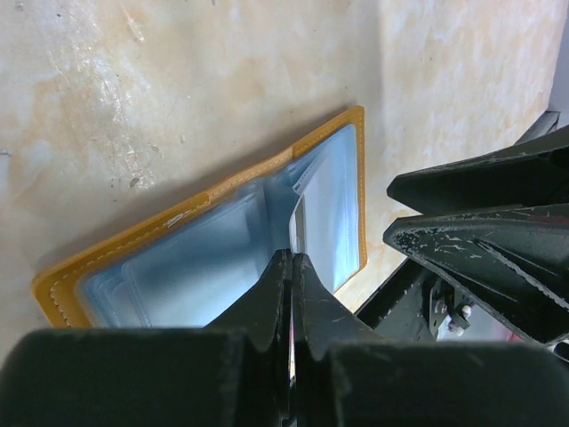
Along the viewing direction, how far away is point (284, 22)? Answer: It's about 149 millimetres away.
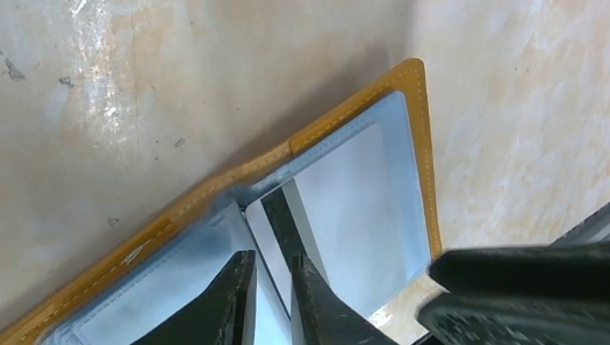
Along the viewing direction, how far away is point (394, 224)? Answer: It's about 204 millimetres away.
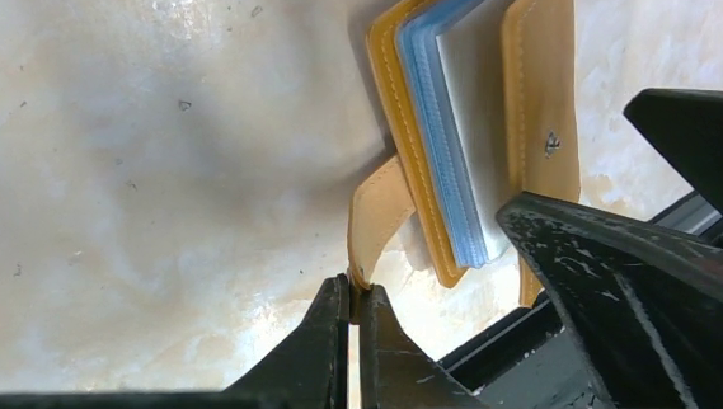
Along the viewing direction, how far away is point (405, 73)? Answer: It's about 148 millimetres away.
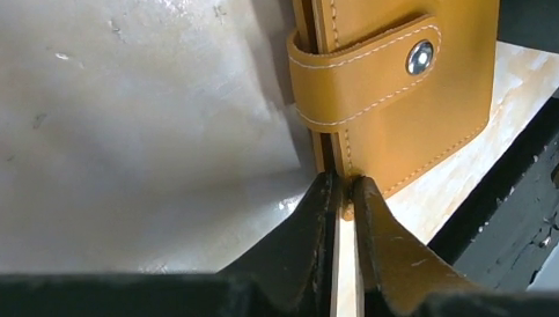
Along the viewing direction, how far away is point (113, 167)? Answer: It's about 109 millimetres away.
